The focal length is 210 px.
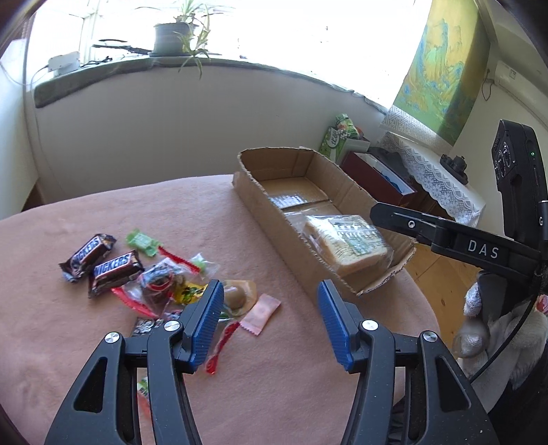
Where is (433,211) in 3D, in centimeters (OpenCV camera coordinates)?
(104.6, -8.0, 111.7)

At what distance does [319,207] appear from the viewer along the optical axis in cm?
35.9

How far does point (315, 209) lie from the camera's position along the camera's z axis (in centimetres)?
35.3

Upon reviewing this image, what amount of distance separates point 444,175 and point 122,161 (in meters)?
1.374

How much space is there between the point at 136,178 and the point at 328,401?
793 millimetres

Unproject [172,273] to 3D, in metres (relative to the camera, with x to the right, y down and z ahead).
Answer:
(-0.098, 0.049, 0.185)

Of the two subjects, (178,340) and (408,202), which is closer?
(178,340)

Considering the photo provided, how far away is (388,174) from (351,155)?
0.208 m

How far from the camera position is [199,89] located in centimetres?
53.6

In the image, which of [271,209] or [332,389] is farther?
[271,209]

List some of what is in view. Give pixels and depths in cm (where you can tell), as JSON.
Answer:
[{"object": "wrapped bread packet", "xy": [348, 241], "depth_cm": 25.6}, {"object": "green candy", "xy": [143, 243], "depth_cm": 22.2}, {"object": "red wrapper strip", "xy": [221, 346], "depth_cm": 16.4}, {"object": "cardboard box", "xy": [265, 210], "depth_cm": 25.6}, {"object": "round brown sweet", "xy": [237, 293], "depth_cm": 20.4}, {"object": "pink cloth", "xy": [84, 346]}]

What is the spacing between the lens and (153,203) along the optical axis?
27.5 cm

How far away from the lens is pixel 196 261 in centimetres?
21.6

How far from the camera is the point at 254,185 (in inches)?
10.12

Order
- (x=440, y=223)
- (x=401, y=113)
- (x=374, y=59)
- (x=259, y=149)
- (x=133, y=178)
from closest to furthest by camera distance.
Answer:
(x=440, y=223) → (x=259, y=149) → (x=133, y=178) → (x=401, y=113) → (x=374, y=59)

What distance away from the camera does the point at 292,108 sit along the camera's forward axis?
28.92 inches

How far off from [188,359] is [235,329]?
0.128 m

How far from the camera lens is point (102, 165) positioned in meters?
0.523
